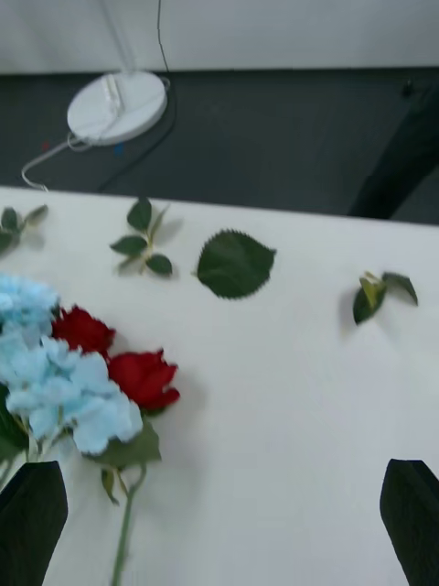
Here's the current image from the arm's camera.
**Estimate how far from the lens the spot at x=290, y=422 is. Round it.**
About 38 cm.

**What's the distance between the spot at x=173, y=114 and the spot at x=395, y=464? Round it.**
That's roughly 201 cm.

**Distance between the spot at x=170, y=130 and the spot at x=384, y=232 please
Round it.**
That's roughly 158 cm.

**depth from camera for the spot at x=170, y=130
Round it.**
It's roughly 179 cm from the lens.

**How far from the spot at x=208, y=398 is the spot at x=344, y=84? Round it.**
I get 185 cm.

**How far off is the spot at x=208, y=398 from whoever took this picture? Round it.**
It's roughly 40 cm from the lens.

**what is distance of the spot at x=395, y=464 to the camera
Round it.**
The camera is 9 cm from the spot at x=395, y=464.

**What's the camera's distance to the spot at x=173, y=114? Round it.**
Its depth is about 184 cm.

